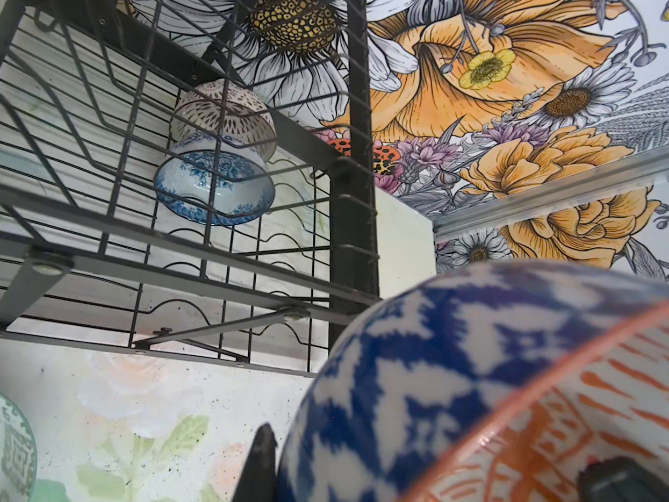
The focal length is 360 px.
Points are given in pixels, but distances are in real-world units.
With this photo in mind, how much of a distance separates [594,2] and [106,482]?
0.642 meters

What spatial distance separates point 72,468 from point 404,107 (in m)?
0.544

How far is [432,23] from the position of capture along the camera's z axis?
422 mm

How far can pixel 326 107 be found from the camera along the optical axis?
0.538 metres

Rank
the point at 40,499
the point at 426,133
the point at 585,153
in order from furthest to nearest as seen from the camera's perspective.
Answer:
the point at 585,153 → the point at 426,133 → the point at 40,499

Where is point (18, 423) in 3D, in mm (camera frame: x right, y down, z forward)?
(-207, 106, 216)

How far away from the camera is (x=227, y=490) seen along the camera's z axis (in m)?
0.365

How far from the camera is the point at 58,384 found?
277mm

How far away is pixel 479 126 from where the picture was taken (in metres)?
0.581

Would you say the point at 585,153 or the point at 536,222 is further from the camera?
the point at 536,222

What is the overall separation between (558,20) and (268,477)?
521mm

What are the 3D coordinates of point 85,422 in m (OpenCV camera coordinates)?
(-0.211, 0.135, 0.286)

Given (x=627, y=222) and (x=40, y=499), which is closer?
(x=40, y=499)

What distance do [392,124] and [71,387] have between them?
1.686ft

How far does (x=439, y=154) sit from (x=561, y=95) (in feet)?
0.584

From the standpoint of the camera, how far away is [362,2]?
27.2 centimetres

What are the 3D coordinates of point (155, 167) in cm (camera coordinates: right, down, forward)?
(-18.9, -8.2, 35.9)

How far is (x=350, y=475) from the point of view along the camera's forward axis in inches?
2.27

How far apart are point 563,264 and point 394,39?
435 millimetres

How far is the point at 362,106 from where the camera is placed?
22.1 cm

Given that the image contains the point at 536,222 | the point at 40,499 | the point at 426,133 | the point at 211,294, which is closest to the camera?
the point at 211,294

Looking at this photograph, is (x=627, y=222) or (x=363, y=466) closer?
(x=363, y=466)

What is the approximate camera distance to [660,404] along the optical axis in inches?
4.15
